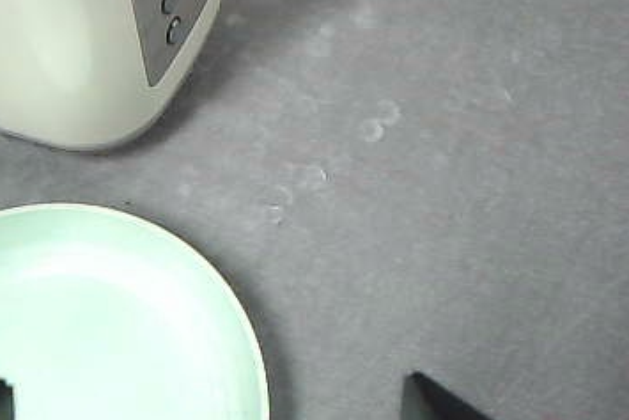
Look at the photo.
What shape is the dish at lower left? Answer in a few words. Round, partly out of view
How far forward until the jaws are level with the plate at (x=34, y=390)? approx. 20.8 centimetres
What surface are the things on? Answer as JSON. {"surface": "flat grey tabletop or counter", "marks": "a few faint ring-like marks"}
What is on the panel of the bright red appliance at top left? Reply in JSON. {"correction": "The appliance at top left is off-white or cream, not bright red", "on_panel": "round knobs or buttons on a grey panel"}
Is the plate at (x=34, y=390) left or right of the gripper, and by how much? 8.0 centimetres to the left
